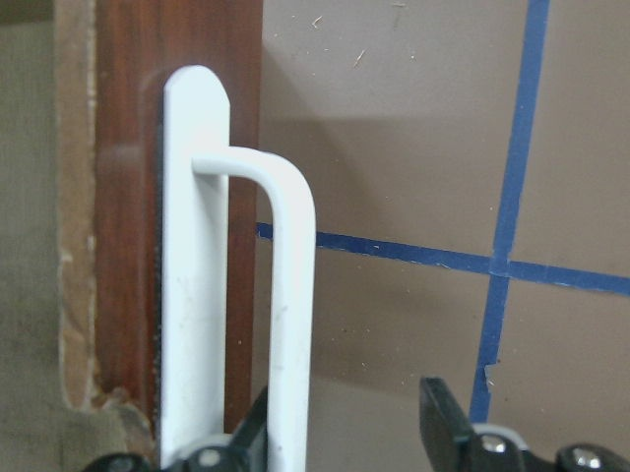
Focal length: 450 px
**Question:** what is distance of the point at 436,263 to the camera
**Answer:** About 25.6 centimeters.

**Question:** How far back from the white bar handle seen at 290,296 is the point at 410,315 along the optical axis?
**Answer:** by 13.0 centimeters

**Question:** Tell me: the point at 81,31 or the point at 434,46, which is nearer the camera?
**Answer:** That's the point at 81,31.

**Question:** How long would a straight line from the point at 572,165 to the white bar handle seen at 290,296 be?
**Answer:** About 17.3 centimeters.

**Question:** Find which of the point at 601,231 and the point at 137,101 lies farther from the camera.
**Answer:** The point at 601,231.

